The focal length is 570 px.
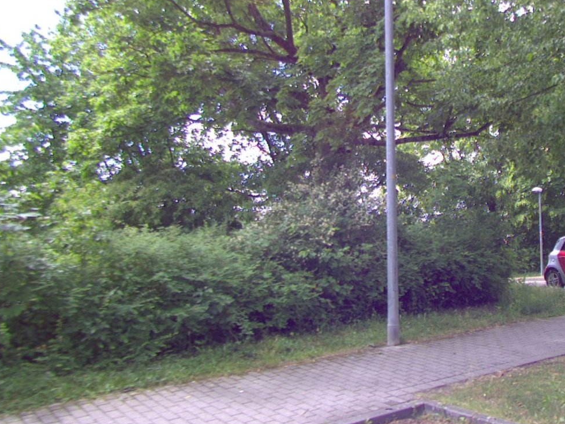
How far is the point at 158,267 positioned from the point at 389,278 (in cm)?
342

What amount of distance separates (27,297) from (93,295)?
615 millimetres

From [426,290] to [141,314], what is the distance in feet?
15.2

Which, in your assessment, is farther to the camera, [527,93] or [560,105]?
[527,93]

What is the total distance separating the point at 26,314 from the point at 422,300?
17.4 ft

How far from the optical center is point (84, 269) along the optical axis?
6335mm

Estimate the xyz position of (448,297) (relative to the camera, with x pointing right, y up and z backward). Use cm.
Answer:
(272, -135, -914)

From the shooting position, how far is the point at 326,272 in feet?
27.3

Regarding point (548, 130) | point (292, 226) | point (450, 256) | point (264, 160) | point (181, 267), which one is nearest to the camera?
point (548, 130)

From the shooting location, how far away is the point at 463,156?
32.0 ft

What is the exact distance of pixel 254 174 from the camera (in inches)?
565

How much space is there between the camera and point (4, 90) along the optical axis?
22071 millimetres

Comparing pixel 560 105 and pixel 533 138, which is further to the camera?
pixel 533 138

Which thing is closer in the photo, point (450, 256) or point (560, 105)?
point (560, 105)

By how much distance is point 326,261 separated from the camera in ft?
25.8

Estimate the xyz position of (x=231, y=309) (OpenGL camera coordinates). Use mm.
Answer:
(-553, -1061, -6608)

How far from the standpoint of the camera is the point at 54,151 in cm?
2052

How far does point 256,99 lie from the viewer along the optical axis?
37.0 feet

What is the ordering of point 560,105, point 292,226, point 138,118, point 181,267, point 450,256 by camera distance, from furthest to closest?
point 138,118 → point 450,256 → point 292,226 → point 181,267 → point 560,105

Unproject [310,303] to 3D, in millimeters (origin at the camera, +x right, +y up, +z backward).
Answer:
(377, -1152, -7519)

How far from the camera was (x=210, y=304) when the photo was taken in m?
6.80

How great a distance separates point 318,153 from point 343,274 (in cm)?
548

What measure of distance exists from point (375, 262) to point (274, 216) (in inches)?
64.0
